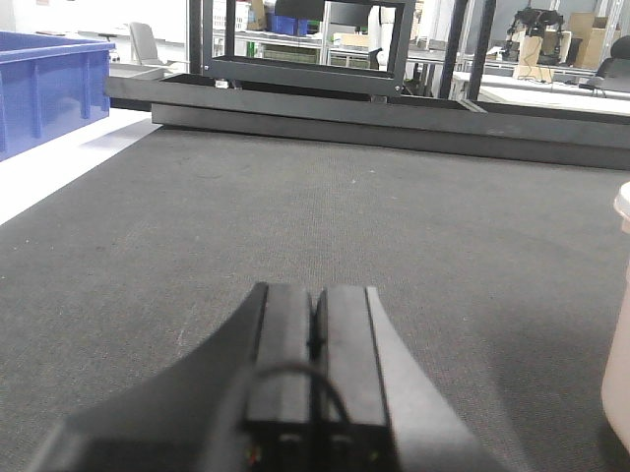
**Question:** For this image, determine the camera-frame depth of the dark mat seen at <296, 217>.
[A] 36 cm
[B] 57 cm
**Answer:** B

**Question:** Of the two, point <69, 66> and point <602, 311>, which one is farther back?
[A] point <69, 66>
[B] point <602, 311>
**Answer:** A

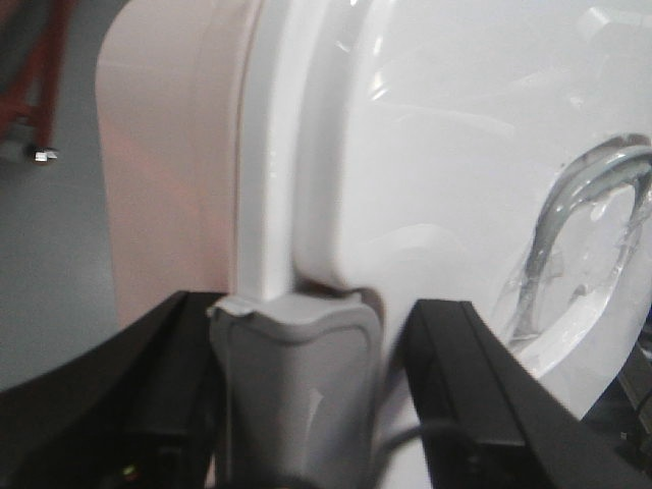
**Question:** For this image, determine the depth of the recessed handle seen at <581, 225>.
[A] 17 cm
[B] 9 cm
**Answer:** A

